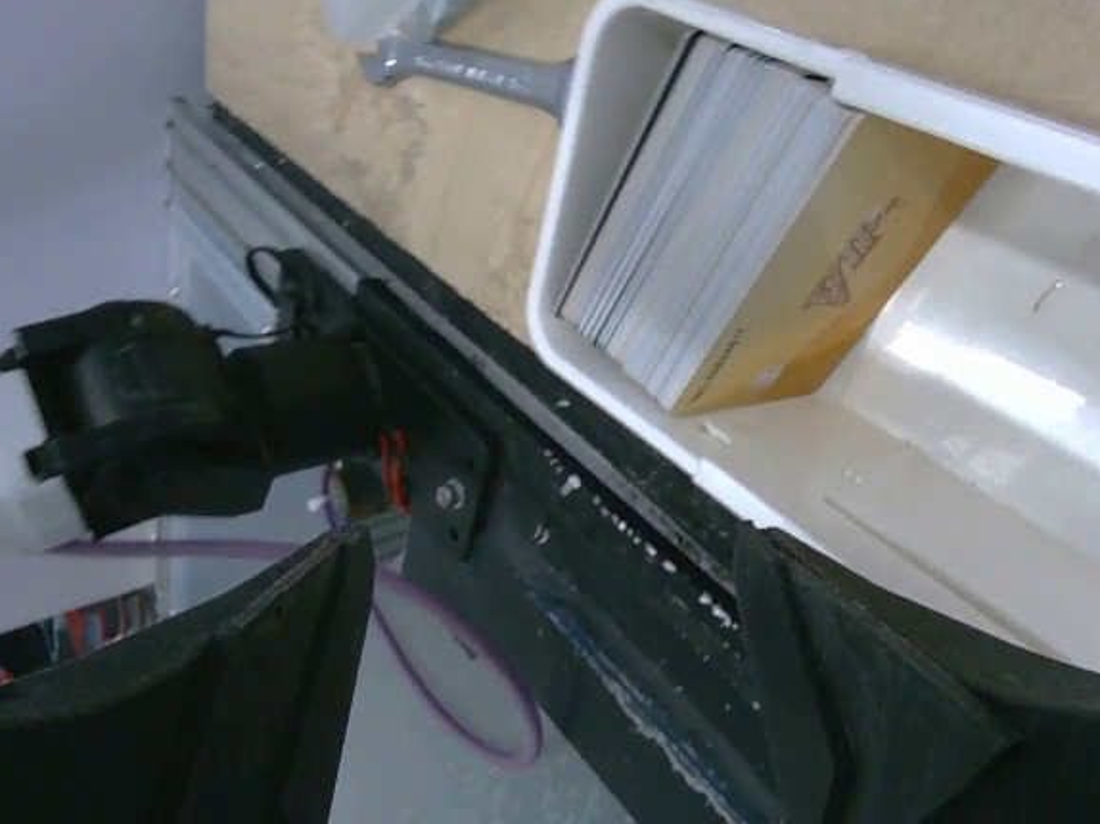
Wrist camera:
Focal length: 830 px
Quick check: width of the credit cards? 7.2 centimeters
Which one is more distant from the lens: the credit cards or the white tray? the credit cards
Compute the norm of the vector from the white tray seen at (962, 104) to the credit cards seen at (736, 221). 5.4 centimeters
